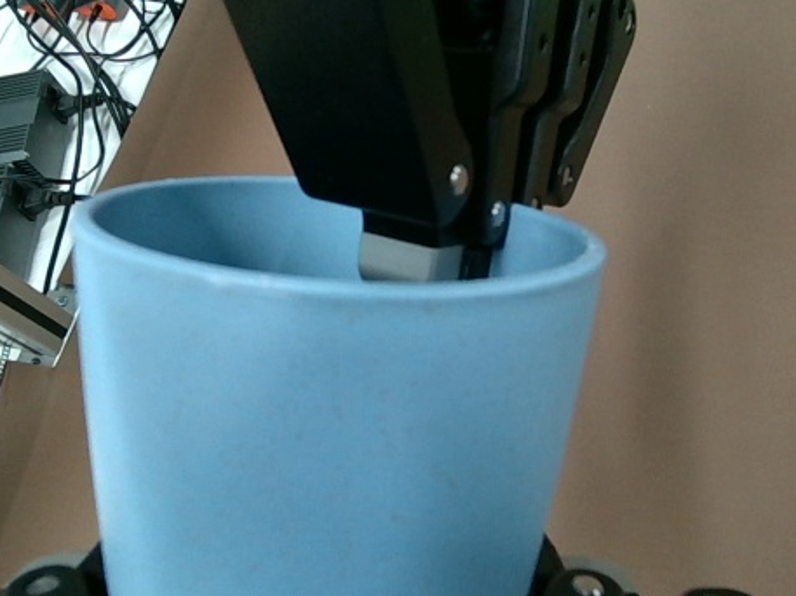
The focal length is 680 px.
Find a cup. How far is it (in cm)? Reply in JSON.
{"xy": [330, 450], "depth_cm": 8.2}
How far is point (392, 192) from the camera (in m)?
0.124
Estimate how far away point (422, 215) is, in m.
0.126
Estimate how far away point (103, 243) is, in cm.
8.4
